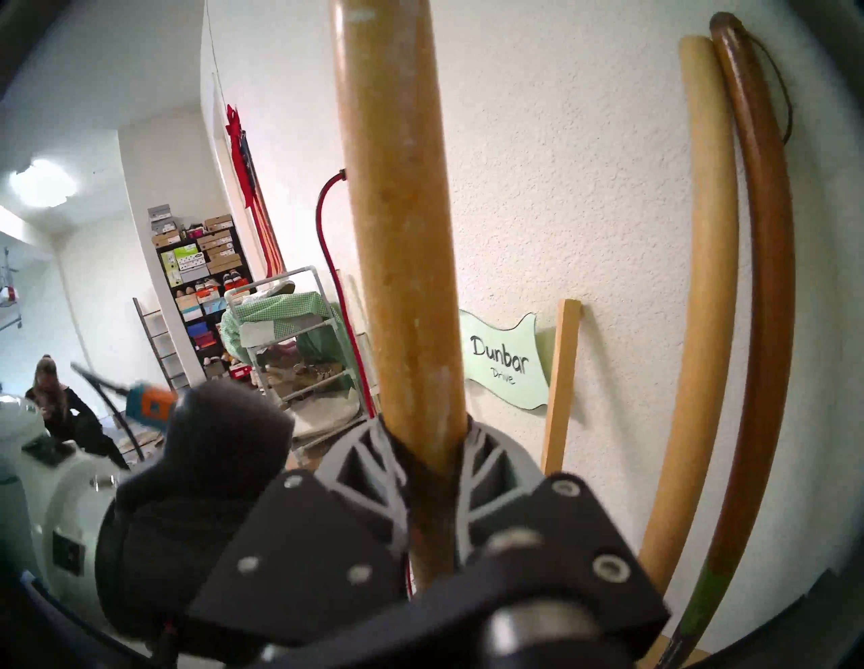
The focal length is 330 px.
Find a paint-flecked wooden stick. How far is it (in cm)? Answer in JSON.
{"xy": [382, 38], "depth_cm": 7.0}
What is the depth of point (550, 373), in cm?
42.4
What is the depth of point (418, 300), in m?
0.089
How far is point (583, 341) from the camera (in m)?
0.386
